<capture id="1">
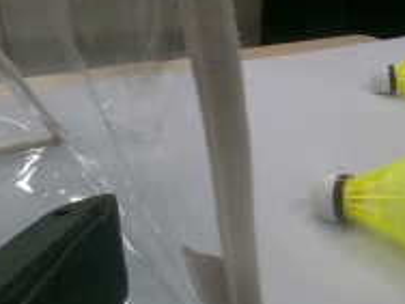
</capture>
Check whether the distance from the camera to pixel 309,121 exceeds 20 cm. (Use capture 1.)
yes
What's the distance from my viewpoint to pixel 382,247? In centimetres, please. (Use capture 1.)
The camera is 23.9 cm from pixel 382,247.
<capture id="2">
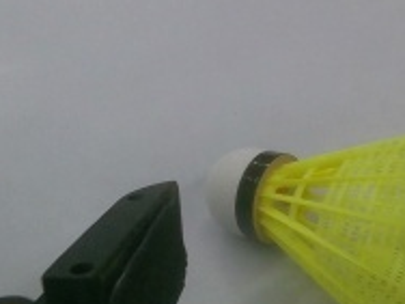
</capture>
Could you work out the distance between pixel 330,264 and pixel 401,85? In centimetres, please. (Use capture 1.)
Looks like 26.8 cm.
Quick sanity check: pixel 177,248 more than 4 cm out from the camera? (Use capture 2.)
yes
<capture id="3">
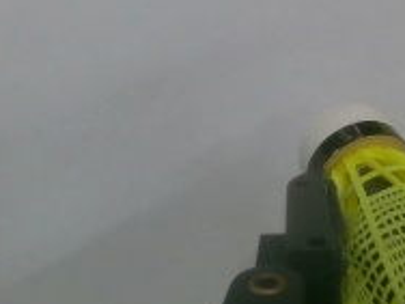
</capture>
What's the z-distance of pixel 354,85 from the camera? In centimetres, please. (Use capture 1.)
It's roughly 47.1 cm from the lens.
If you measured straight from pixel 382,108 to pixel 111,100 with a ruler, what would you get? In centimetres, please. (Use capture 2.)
Around 11.0 cm.
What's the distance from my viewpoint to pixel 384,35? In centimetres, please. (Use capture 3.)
Roughly 21.3 cm.
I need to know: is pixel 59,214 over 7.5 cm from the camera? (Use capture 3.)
yes
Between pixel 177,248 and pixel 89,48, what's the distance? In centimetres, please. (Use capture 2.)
Straight line: 15.1 cm.
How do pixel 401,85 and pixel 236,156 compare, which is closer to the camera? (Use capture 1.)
Looks like pixel 236,156.
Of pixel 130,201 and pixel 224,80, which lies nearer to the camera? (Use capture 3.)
That's pixel 130,201.
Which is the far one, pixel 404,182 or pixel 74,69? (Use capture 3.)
Pixel 74,69 is more distant.
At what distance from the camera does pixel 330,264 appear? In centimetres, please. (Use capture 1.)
The camera is 22.9 cm from pixel 330,264.
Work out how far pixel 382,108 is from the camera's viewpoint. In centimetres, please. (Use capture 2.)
Depth: 18.2 cm.
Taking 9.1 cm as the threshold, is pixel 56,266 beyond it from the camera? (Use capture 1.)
no
